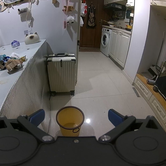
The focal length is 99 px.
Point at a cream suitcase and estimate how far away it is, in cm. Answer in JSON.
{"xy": [62, 73], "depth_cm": 119.6}
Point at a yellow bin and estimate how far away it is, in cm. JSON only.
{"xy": [70, 120], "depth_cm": 101.0}
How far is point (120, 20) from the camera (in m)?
2.41
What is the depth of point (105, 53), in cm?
281.8
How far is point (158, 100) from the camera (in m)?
1.05
